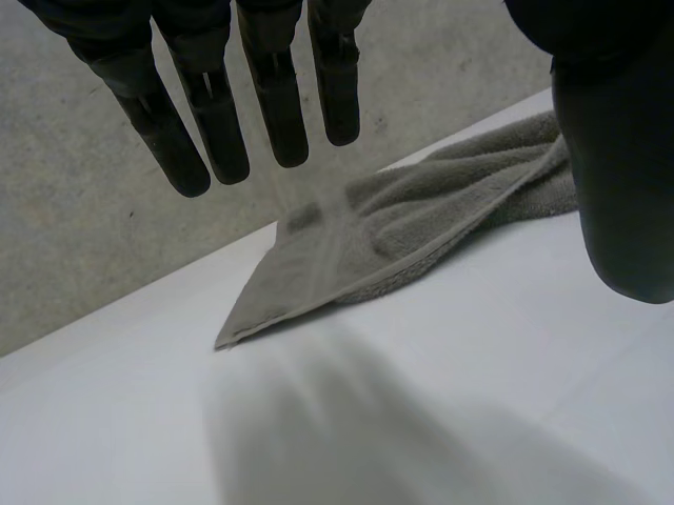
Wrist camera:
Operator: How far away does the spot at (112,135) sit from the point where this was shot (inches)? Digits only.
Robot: 21.5
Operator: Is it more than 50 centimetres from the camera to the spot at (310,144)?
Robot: yep
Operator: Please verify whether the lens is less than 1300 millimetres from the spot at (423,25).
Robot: yep
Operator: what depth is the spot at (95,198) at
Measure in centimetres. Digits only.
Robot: 55.3
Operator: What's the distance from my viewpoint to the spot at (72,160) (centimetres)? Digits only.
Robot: 53.4
